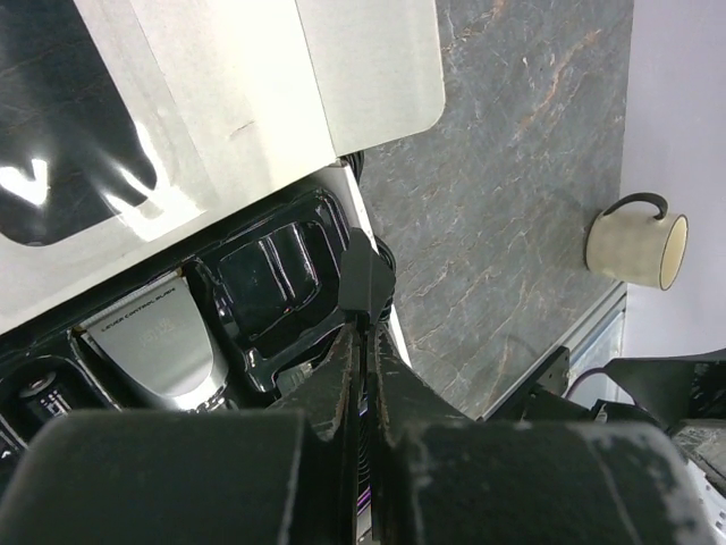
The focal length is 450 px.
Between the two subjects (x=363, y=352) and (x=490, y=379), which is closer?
(x=363, y=352)

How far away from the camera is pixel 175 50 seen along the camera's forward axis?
5.37 inches

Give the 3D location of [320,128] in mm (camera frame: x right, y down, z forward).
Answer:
(-20, -59, 179)

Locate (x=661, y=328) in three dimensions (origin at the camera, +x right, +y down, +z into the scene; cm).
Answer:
(45.3, 8.4, 68.1)

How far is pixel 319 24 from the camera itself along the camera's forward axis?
0.15 m

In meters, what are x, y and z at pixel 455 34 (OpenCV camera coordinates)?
(0.060, -0.167, 0.308)

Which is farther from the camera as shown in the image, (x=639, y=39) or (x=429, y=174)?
(x=639, y=39)

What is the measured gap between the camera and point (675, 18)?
50.3 centimetres

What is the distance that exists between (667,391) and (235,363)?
0.943 ft

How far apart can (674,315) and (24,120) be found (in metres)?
0.78

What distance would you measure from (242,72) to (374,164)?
0.14 metres

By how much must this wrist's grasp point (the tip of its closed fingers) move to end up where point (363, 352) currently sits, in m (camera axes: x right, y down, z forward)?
(0.000, 0.001, -0.037)

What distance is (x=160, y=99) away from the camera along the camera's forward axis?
13.7cm

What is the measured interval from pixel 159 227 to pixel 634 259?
51.2 centimetres

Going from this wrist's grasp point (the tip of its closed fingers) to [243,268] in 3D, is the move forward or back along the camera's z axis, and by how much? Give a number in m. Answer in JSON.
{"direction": "forward", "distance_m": 0.043}

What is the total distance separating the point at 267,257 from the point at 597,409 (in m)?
0.41

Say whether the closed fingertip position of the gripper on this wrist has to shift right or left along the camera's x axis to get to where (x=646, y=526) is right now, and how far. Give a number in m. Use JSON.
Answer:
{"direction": "right", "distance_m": 0.020}

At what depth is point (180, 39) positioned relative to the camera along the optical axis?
0.14 meters

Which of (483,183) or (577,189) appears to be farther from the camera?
(577,189)

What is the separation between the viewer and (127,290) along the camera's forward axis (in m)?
0.15

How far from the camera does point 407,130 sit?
16.1 cm

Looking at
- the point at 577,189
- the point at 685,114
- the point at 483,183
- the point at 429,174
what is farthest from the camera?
the point at 685,114

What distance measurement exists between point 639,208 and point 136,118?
558mm

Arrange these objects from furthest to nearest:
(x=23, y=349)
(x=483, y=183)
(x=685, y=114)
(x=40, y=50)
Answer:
(x=685, y=114), (x=483, y=183), (x=40, y=50), (x=23, y=349)

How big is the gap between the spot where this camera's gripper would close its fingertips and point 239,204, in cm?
6.6

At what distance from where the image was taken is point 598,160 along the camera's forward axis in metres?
0.52

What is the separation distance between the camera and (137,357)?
17.0cm
